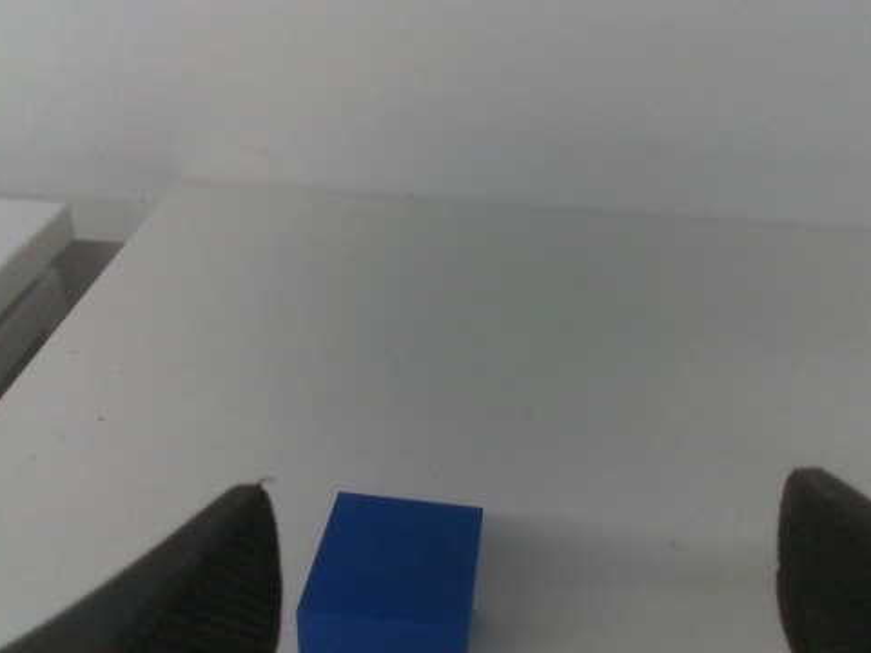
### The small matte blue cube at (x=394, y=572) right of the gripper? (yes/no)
No

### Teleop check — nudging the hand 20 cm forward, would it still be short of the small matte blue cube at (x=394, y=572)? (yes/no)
No

